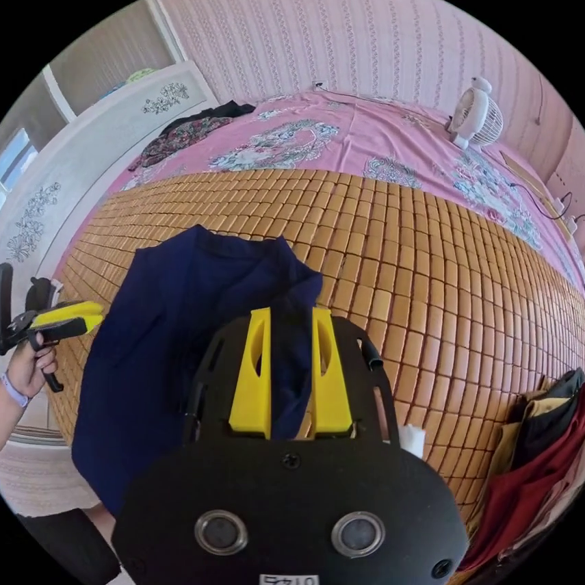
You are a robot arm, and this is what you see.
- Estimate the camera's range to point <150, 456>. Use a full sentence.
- Point <150, 456> has a depth from the camera of 15.5 centimetres.
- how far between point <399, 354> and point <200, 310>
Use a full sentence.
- The distance from point <399, 354> to point <200, 310> is 25.4 centimetres.
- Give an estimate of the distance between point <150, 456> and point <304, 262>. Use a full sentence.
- From point <150, 456> to point <304, 262> it is 35.0 centimetres.
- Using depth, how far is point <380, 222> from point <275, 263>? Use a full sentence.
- The 3D distance between point <380, 222> and point <275, 263> comes to 16.9 centimetres.
